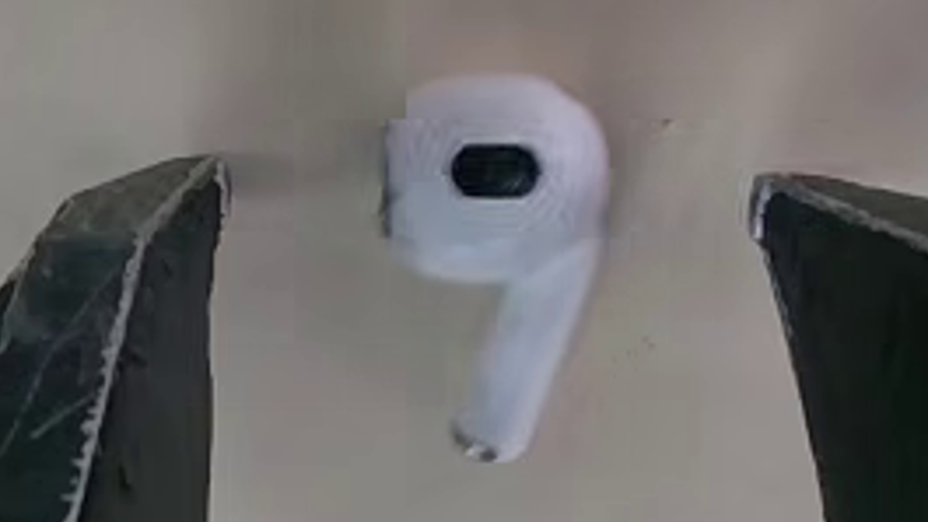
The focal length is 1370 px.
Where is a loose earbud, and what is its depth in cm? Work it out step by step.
Position in the image: (499, 180)
Opposite edges: (495, 75), (495, 460)
Size in the image = 460 − 75 = 385 px
Physical size ≈ 3.1 cm
Distance from the camera = focal length × physical size ÷ size in the image = 1370 × 3.1 ÷ 385 = 11.0 cm
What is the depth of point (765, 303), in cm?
11.0
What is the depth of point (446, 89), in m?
0.105
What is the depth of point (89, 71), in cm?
10.6
